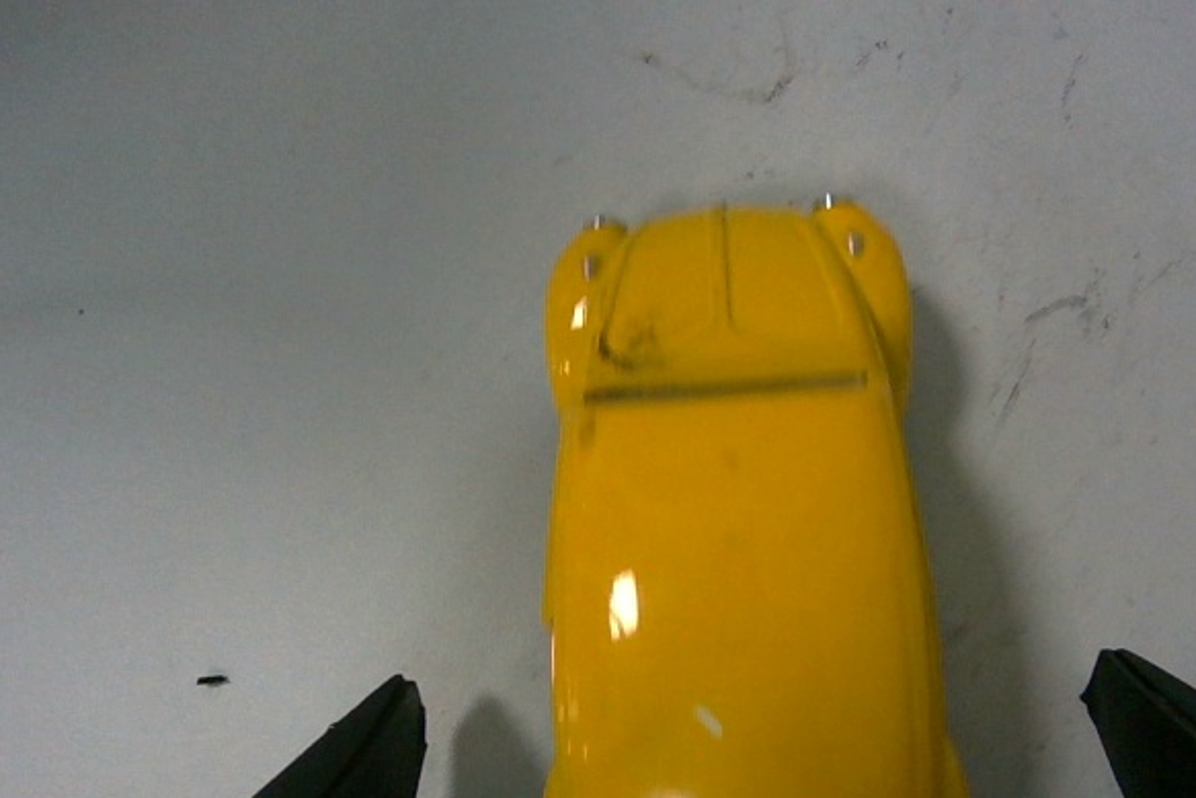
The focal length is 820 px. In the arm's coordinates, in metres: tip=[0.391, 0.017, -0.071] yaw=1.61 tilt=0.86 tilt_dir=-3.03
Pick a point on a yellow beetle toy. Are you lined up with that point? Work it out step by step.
Yellow beetle toy: pixel (729, 618)
Where the gripper would land if it went straight down: (721, 685)
Gap right in the picture ≈ 0.000 m
Gap up in the picture ≈ 0.003 m
Picture right, in the arm's axes = (cos(yaw), sin(yaw)) = (cos(1.61), sin(1.61)) = (-0.039, 0.999)
Picture up, in the arm's axes = (-sin(yaw), cos(yaw)) = (-0.999, -0.039)
Move = gap right × picture right + gap up × picture up = 0.000 × (-0.039, 0.999) + 0.003 × (-0.999, -0.039) = (-0.003, 0.000) m
Goal = tip + move = (0.391, 0.017) + (-0.003, 0.000) = (0.388, 0.017) m
Distance to move = √((-0.003)² + 0.000²) = 0.003 m
Lined up (within 0.02 m)? 0.003 < 0.02, so yes
